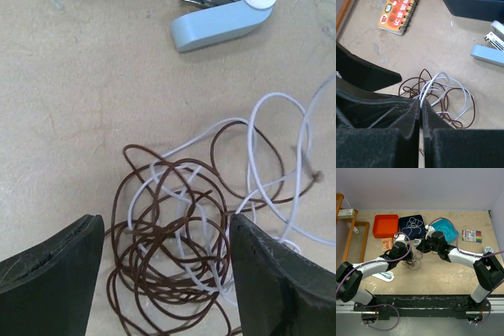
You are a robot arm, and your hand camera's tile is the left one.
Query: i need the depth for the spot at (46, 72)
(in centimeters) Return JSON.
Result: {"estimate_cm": 19.3}
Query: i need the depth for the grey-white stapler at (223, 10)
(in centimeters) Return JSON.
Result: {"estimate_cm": 19.4}
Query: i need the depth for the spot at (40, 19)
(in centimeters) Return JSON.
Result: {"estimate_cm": 19.3}
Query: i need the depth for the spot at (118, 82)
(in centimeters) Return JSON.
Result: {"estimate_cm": 20.2}
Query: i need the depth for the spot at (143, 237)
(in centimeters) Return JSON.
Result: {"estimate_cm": 20.3}
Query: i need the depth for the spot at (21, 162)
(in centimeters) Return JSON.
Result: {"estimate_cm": 18.8}
